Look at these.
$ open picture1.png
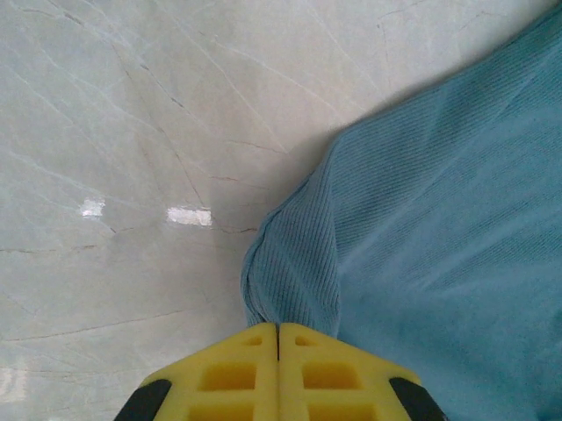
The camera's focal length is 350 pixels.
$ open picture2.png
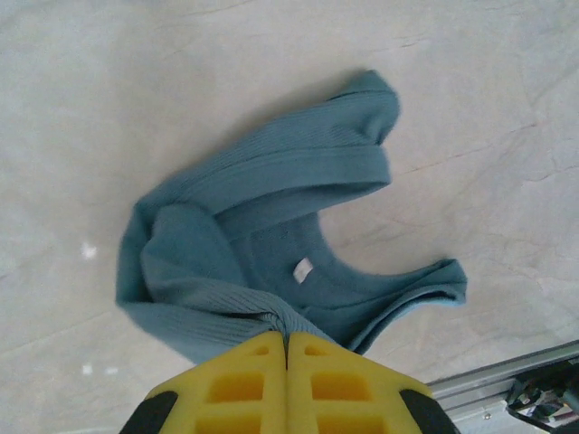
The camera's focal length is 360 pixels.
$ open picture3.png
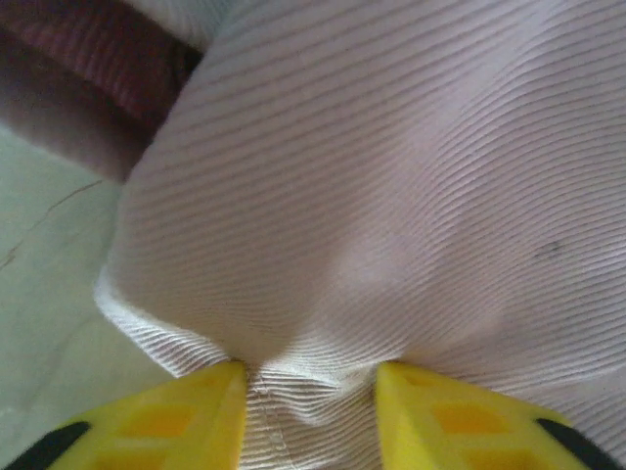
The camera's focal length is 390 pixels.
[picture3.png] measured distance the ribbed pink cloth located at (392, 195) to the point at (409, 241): 1.0 centimeters.
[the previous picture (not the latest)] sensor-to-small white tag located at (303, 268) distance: 25.0 centimeters.
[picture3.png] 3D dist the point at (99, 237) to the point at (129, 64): 3.2 centimeters.
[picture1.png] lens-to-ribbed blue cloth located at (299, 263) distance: 13.5 centimeters.
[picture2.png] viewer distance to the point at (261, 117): 19.6 centimeters.
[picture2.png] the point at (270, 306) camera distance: 11.0 centimeters.
